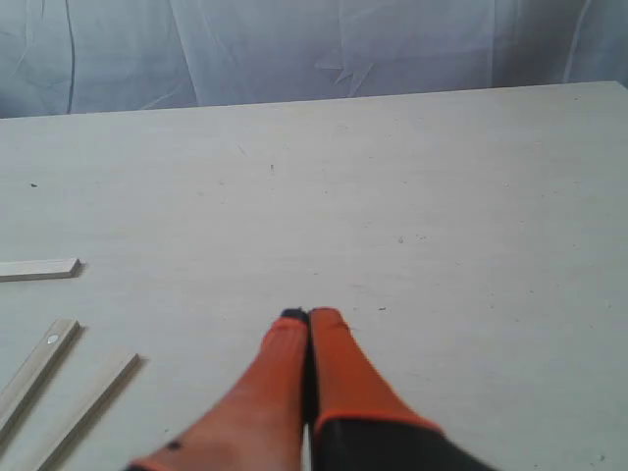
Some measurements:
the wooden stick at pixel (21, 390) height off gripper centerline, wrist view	Down by 15 cm
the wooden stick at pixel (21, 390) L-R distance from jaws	Left by 19 cm
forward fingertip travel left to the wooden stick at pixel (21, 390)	16 cm
